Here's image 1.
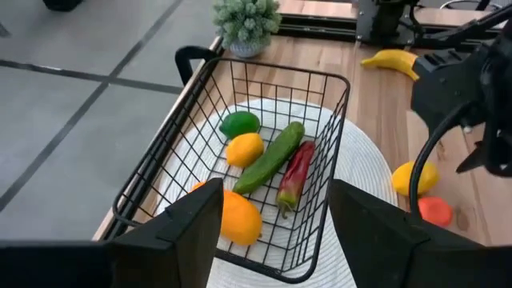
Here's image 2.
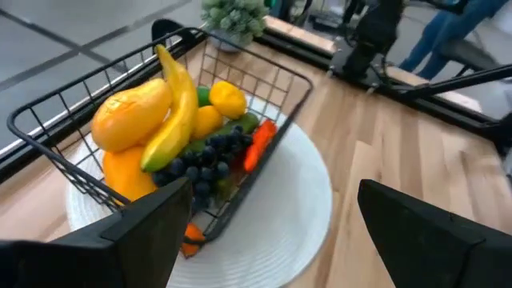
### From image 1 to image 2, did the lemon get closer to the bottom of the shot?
no

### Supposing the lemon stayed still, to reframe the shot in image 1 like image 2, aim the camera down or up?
down

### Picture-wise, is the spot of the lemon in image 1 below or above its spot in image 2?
below

